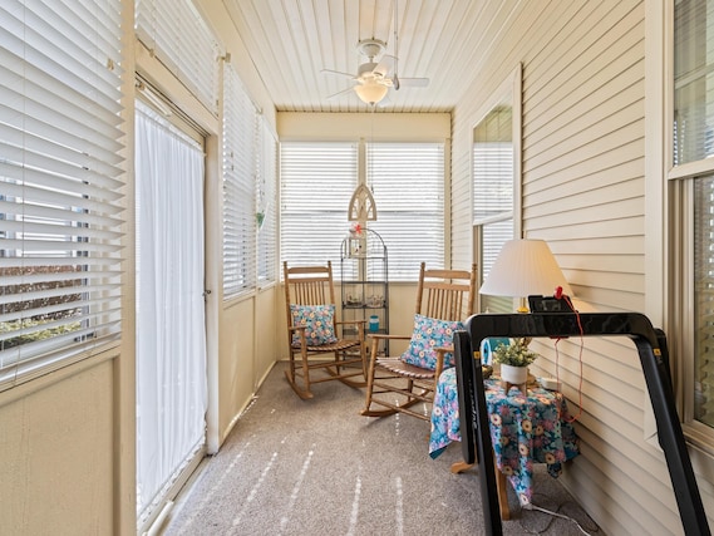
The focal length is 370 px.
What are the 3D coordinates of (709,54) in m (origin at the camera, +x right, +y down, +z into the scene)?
(1.15, -0.70, 1.19)

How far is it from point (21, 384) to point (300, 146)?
3.98m

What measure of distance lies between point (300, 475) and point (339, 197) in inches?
124

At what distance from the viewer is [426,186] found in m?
4.55

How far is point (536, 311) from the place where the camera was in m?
1.36

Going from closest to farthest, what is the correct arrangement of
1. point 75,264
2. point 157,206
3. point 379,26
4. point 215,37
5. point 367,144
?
1. point 75,264
2. point 157,206
3. point 215,37
4. point 379,26
5. point 367,144

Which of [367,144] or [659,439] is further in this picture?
[367,144]

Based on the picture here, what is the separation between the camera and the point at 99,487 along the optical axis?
1275mm

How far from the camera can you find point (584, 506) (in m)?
1.89

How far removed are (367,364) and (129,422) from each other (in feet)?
7.94

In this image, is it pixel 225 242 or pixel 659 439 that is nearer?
pixel 659 439

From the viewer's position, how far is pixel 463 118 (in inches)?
155

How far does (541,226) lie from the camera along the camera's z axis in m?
2.29

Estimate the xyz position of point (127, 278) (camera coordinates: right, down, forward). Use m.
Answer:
(-0.86, 0.04, 1.40)

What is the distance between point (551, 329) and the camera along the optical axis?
1330 mm

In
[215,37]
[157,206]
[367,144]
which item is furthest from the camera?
[367,144]

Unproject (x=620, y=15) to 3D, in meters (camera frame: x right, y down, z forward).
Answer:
(1.12, -1.07, 1.56)

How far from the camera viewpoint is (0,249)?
904mm

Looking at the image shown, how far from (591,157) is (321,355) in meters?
3.45

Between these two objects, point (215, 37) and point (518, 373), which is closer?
point (518, 373)

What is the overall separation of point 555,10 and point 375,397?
3.10 meters

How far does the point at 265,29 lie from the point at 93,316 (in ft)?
8.43

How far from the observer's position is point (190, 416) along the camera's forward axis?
216 centimetres
